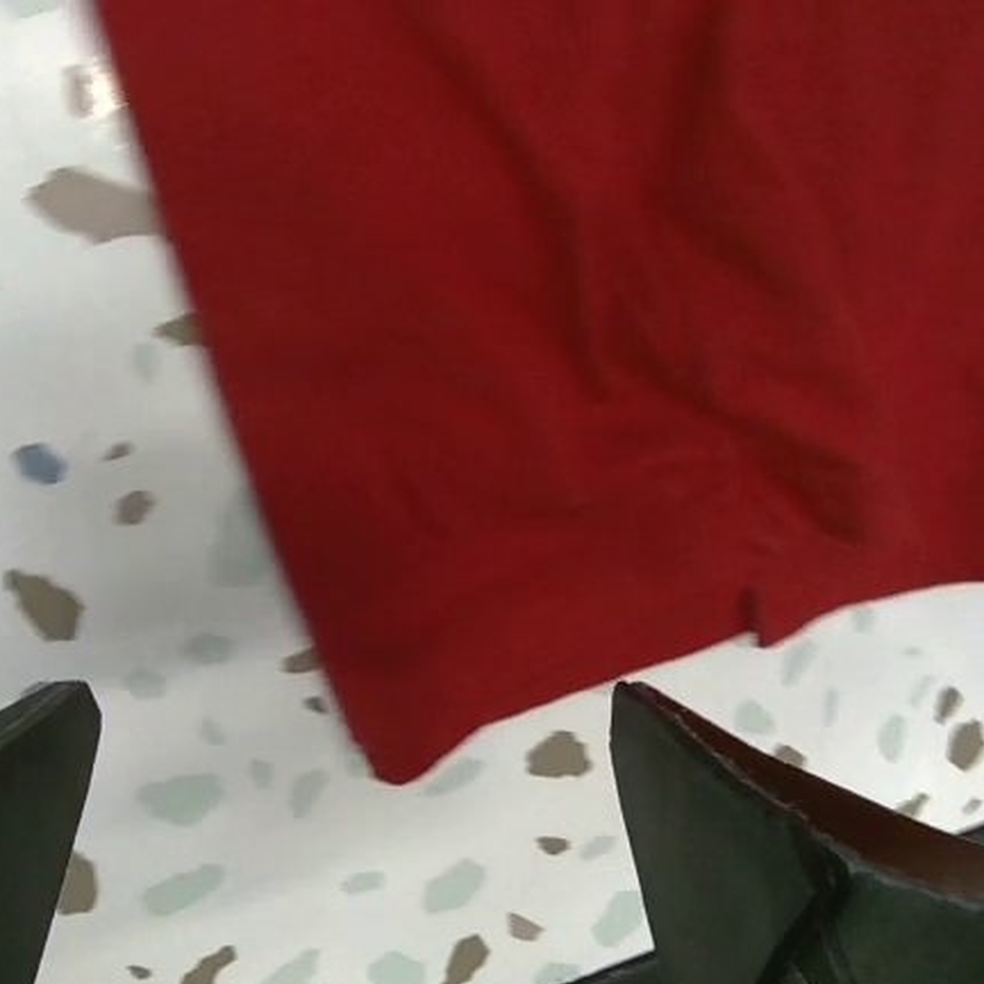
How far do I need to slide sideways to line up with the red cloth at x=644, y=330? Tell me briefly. Something like 64 millimetres to the right.
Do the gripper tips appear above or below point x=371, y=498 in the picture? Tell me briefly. In the picture, the gripper tips are below point x=371, y=498.
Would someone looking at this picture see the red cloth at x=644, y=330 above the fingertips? Yes.
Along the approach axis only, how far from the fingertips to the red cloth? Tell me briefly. It's 88 millimetres.
